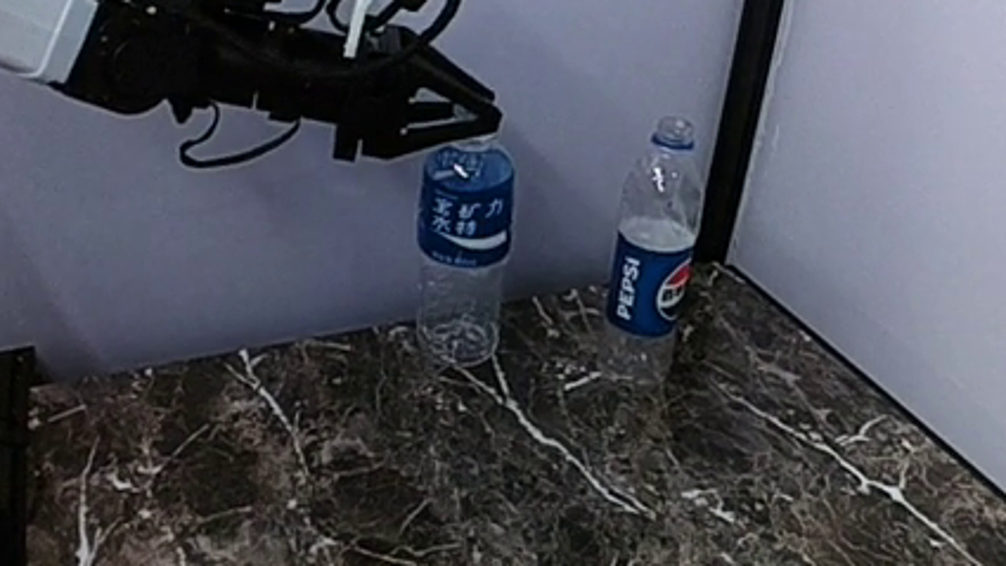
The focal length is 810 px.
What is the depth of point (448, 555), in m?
0.496
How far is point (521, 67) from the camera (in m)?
0.720
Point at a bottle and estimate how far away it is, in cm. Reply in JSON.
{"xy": [666, 188], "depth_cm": 58.8}
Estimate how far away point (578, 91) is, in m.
0.764
